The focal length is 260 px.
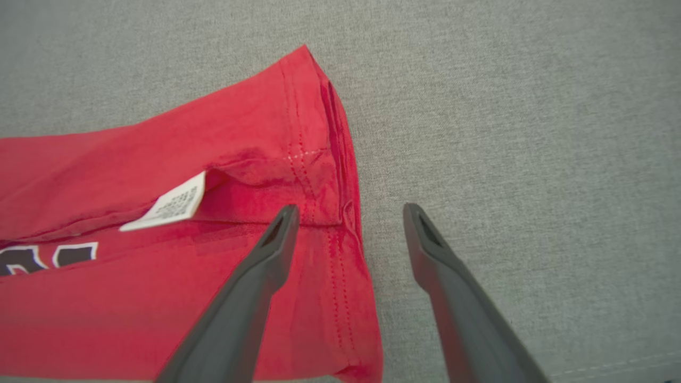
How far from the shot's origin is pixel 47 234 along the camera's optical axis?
13.7cm

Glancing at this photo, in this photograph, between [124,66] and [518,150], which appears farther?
[124,66]

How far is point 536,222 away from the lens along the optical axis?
0.12 metres

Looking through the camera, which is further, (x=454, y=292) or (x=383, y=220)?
(x=383, y=220)

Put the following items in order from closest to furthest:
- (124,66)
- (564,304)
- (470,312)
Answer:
1. (470,312)
2. (564,304)
3. (124,66)

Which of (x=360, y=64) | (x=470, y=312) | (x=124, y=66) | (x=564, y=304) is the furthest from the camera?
(x=124, y=66)

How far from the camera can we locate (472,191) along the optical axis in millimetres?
130

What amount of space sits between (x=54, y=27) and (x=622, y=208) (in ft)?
1.38

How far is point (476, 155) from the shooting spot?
0.439 feet

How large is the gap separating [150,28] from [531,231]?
274mm

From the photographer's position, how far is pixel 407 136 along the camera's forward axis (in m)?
0.14

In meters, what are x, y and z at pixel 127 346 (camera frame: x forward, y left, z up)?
(0.126, 0.106, -0.078)

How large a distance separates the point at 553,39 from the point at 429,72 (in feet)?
0.25

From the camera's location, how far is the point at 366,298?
0.12 metres

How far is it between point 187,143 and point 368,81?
0.10 meters

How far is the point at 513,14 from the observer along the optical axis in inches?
6.04

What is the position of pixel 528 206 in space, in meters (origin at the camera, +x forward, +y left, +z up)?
(0.126, -0.092, -0.008)

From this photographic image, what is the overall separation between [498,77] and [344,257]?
0.421 ft

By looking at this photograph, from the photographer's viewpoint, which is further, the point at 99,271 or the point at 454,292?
the point at 99,271

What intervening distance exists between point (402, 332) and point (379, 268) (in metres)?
0.03

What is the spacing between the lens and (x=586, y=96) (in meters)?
0.14

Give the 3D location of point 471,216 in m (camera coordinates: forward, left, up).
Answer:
(0.128, -0.065, -0.013)

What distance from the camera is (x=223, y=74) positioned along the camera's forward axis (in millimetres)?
162
